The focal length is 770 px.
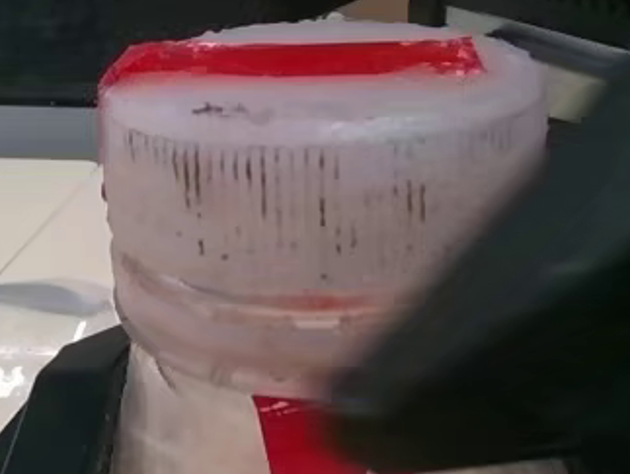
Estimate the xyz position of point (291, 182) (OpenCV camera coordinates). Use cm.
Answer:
(-0.2, -0.4, 5.6)

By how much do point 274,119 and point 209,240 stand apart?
10 millimetres

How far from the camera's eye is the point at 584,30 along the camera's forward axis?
0.106 m

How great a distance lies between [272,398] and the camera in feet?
0.207

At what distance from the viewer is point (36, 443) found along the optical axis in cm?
6.6

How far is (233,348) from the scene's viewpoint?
0.062 m

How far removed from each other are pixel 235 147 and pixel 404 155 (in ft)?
0.040

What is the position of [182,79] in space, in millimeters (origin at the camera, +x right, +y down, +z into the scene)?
(-11, -13, 62)

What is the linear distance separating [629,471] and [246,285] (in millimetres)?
37

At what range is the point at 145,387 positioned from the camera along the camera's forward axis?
6.8cm

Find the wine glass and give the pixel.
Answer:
[2,359]

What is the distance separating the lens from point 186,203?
58 mm

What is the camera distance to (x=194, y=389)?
0.065 metres

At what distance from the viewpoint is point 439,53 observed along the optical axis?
0.065m
